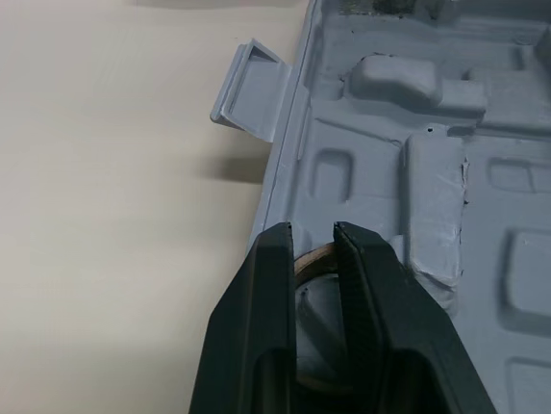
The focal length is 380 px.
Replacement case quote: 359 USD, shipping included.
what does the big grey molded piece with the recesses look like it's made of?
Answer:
It looks like molded plastic.
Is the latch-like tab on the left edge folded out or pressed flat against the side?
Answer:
The tab is folded out, away from the side.
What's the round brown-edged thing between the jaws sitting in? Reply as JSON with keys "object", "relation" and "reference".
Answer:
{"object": "round brown-edged thing", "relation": "in", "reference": "grey molded tray"}
Using depth, how far is the spot at 187,159 from the spot at 319,229, in cm?
Answer:
around 5.6 cm
Find the depth of the spot at 482,36. Measure in cm.
Answer:
around 16.9 cm
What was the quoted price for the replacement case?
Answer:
The quoted price was 359 USD.
Can you measure the tape roll at 313,254 to the spot at 482,36, in cm?
Answer:
around 14.1 cm
